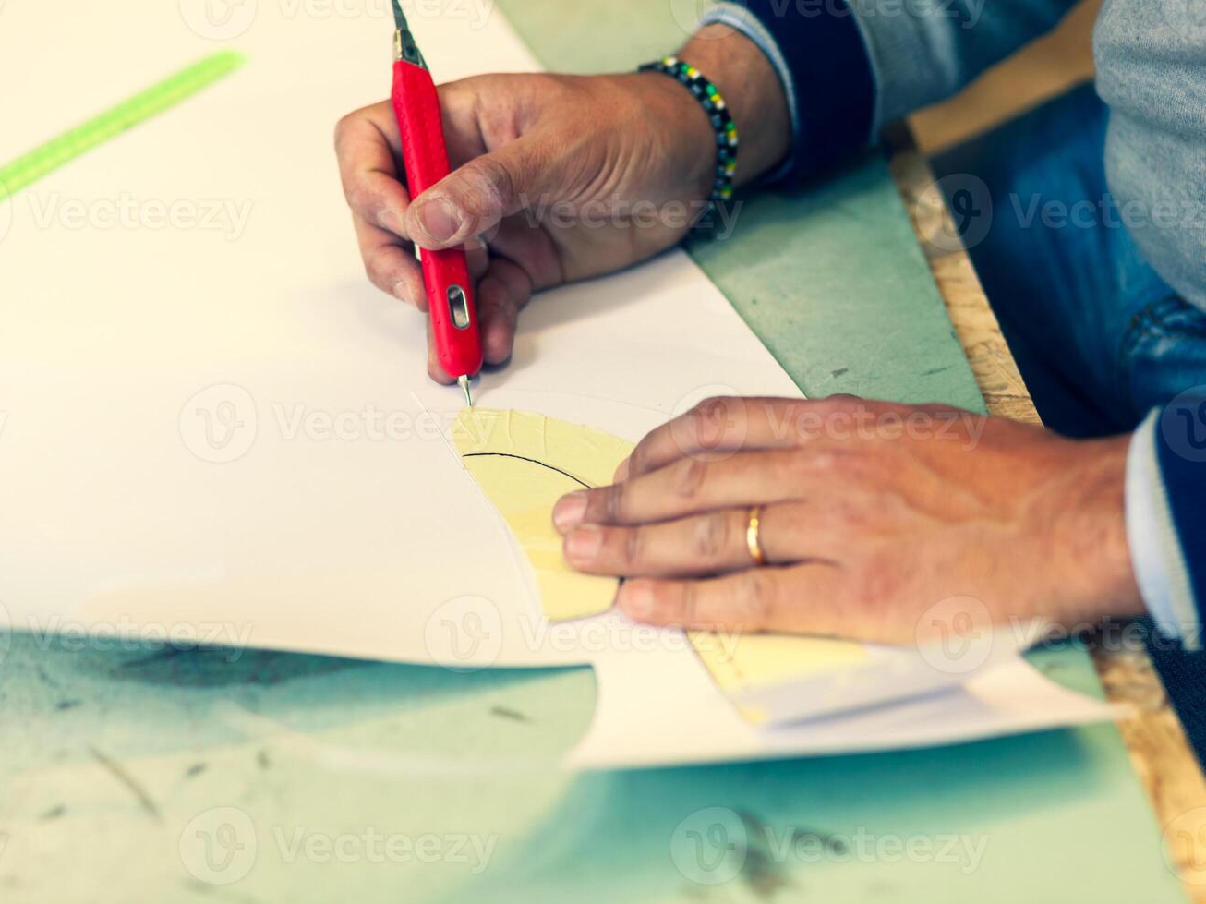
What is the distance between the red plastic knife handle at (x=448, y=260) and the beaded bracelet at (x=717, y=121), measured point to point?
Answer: 4.7 inches
